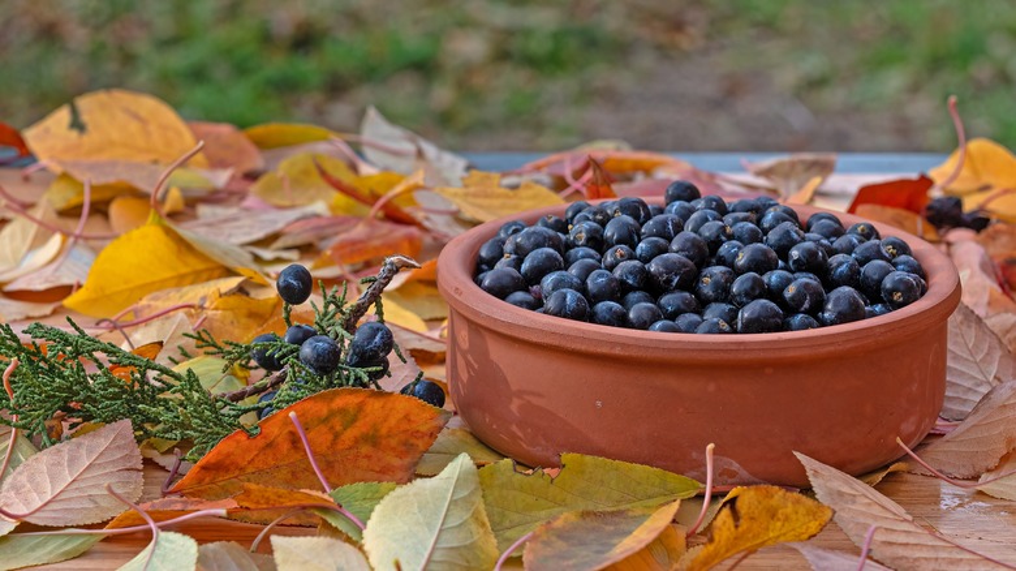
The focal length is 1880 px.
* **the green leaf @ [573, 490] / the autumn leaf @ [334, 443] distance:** 6.5 centimeters
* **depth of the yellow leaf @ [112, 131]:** 80.0 centimeters
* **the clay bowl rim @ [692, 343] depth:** 47.8 centimeters
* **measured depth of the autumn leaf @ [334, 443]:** 49.6 centimeters
